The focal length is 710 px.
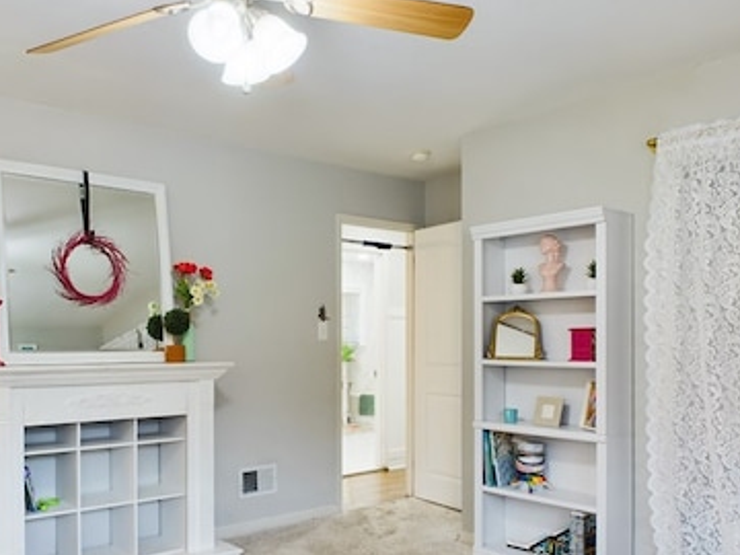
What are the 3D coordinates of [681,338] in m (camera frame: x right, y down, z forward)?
(1.32, 0.27, 3.24)

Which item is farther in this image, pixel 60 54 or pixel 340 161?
pixel 340 161

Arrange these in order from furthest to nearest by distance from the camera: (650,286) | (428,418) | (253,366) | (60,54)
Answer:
(428,418) → (253,366) → (650,286) → (60,54)

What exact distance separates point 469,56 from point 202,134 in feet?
5.46

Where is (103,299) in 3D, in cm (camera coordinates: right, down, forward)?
(-138, 11, 350)

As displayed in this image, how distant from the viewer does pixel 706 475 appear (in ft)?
10.3

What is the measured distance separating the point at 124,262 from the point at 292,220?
4.06ft

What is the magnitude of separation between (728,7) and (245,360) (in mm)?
2881

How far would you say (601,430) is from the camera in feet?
10.9

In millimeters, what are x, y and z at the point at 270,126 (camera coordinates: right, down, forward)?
(-562, -831, 3905)

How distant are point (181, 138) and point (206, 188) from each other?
31cm

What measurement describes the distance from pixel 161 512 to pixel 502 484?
5.96 feet

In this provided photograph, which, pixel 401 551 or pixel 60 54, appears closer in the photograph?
pixel 60 54

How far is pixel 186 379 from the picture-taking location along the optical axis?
3518mm

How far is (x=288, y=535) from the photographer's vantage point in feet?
13.3

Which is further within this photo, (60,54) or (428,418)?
(428,418)

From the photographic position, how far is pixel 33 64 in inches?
115

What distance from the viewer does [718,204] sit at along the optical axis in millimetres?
3160

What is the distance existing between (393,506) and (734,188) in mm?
2925

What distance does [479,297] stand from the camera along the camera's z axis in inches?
151

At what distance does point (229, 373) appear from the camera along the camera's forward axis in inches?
163

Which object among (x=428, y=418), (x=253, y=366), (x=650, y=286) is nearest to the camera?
(x=650, y=286)

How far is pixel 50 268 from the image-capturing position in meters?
3.33
